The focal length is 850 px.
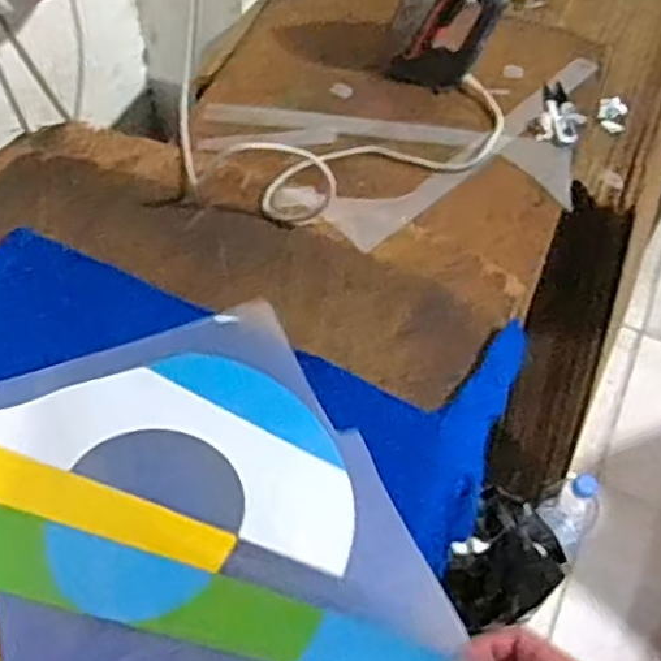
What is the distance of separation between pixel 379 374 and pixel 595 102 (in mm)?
487

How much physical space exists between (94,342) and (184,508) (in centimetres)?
20.9

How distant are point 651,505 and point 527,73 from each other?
0.885 meters

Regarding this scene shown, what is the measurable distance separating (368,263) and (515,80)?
379 mm

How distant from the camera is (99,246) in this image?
2.954ft

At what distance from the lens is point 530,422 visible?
1.355 meters

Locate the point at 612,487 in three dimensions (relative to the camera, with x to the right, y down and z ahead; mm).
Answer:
(516, 286, 1580)

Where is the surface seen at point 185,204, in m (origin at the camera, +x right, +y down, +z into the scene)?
(-0.160, -0.138, 0.920)

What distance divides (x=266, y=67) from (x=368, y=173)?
8.85 inches

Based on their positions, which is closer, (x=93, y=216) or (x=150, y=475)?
(x=150, y=475)

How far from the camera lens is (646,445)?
1649mm

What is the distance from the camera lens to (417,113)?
41.21 inches

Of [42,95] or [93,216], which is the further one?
[42,95]

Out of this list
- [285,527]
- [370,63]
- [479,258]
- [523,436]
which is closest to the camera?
[285,527]

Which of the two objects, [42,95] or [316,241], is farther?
[42,95]

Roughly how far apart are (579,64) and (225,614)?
794 millimetres

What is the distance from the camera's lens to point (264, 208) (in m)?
0.929

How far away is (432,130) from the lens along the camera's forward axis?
1.031 meters

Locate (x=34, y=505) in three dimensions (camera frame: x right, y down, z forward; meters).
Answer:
(-0.244, 0.143, 0.691)

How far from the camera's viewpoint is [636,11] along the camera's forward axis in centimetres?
118.6

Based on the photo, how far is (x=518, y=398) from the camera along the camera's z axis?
1.337m

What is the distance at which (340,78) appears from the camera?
1.045 metres

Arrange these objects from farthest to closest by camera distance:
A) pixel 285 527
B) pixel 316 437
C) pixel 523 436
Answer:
pixel 523 436 > pixel 316 437 > pixel 285 527
